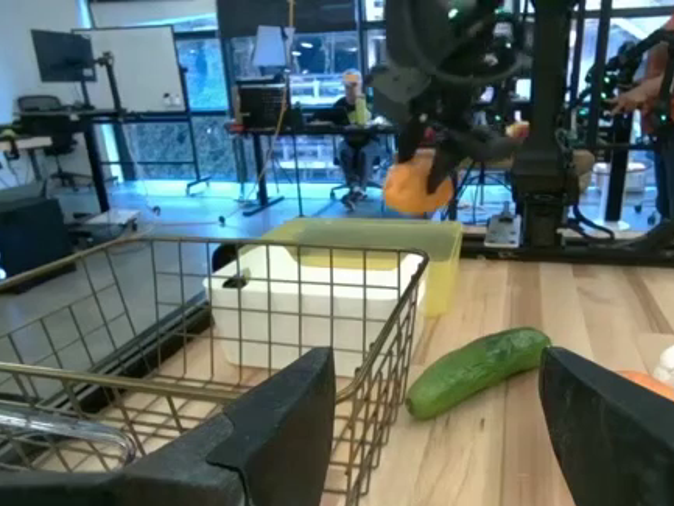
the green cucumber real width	3.8 cm
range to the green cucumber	42.2 cm
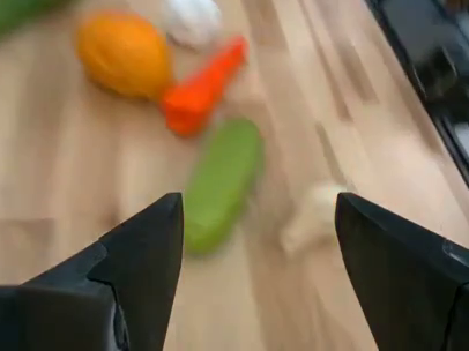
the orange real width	7.5 cm
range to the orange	28.7 cm
